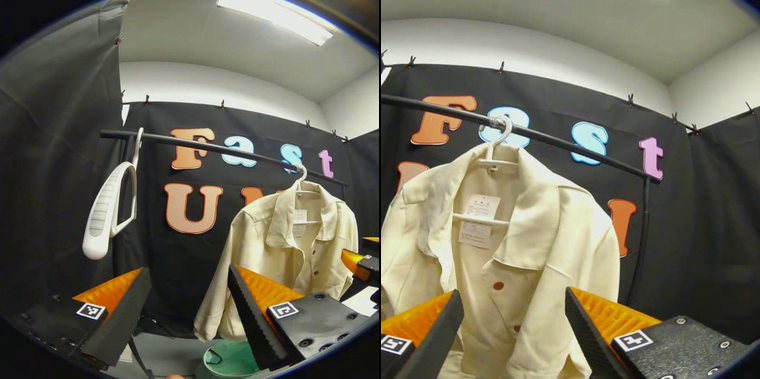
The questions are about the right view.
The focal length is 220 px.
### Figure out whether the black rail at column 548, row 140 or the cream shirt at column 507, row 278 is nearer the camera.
cream shirt

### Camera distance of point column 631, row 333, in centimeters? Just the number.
7.8

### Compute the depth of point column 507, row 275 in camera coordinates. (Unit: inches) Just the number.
11.2

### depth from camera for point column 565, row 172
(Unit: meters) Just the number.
0.998

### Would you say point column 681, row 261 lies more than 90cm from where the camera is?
Yes

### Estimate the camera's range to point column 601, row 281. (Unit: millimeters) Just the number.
256

